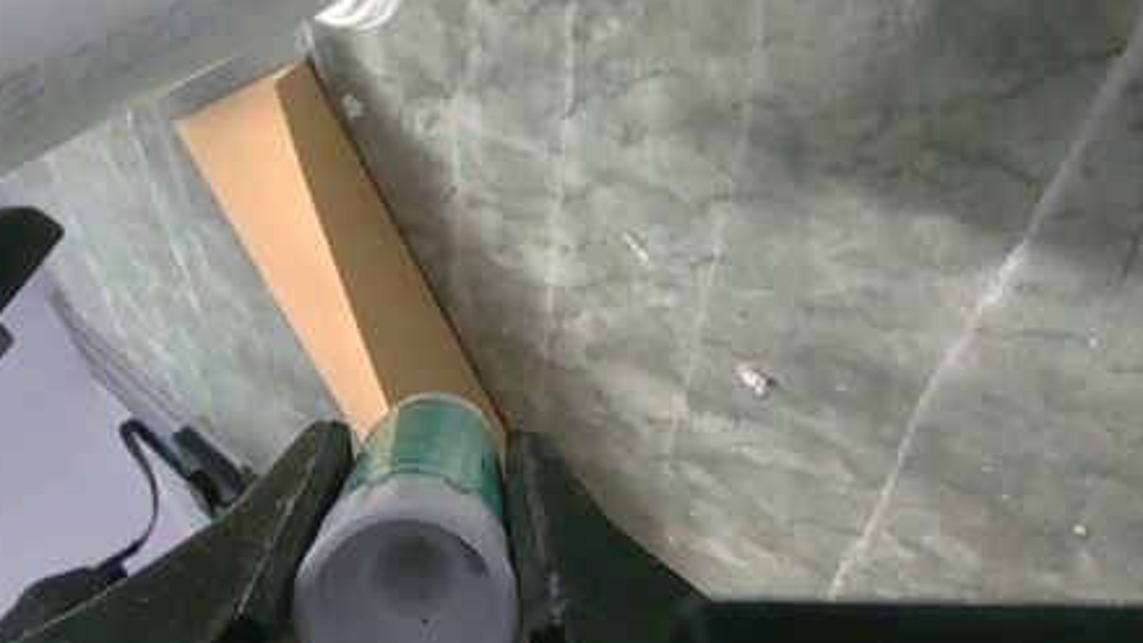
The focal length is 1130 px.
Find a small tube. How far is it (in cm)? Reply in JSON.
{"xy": [402, 592], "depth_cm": 10.4}
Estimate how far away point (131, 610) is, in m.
0.084
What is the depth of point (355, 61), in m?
0.241
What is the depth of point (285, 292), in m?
0.361
